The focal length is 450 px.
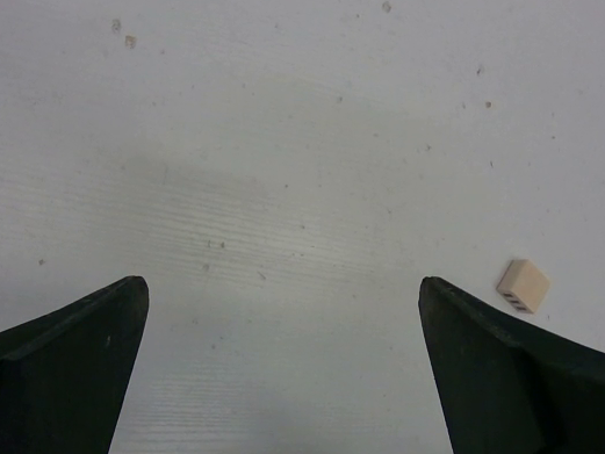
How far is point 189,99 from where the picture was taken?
0.271m

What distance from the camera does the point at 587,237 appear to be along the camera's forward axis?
1.278 feet

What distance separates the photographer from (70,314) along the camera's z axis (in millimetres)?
125

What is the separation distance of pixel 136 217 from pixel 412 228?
18.5 cm

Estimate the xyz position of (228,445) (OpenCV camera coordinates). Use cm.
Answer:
(-4.3, 12.6, 25.8)

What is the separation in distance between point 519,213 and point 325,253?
0.577 feet

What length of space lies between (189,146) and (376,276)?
14.7 cm

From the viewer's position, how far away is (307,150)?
11.70 inches

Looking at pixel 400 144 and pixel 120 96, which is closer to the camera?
pixel 120 96

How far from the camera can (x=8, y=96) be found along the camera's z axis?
0.236 metres

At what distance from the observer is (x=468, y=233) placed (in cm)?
34.0

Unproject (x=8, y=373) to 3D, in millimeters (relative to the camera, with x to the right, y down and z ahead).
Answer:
(-60, 30, 91)

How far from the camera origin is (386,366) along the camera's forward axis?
301 mm

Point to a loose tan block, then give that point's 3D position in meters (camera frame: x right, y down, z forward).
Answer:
[520, 285], at (0.169, 0.045, 0.347)

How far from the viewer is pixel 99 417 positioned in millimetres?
121

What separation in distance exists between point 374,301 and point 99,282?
170mm

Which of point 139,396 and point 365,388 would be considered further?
point 365,388

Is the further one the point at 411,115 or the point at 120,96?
the point at 411,115
